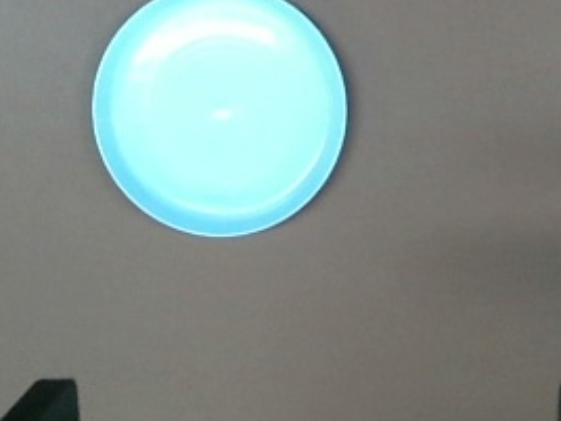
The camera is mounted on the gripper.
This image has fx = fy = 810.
Find the depth of the spot at pixel x=147, y=246. Tell me briefly. 636 millimeters or so.
How far from the camera would you say the spot at pixel x=472, y=334 is? Tell me briefly. Maybe 620 millimeters.
What's the depth to the spot at pixel x=461, y=3? Tell me briefly. Approximately 580 millimeters.
Estimate the true distance between the spot at pixel x=425, y=34 and the spot at pixel x=147, y=246. Tell me briefly. Roughly 264 millimeters in a straight line.
What's the camera depth reading for the spot at pixel x=522, y=296? Tell me briefly. Its depth is about 612 millimeters.
If you measured straight from the spot at pixel x=472, y=334 to the spot at pixel x=109, y=417 with a ruler, what would you get? Tell me briefly. Straight line: 286 millimeters.
Say the depth of the spot at pixel x=109, y=417. Tell me briefly. Somewhere near 662 millimeters.
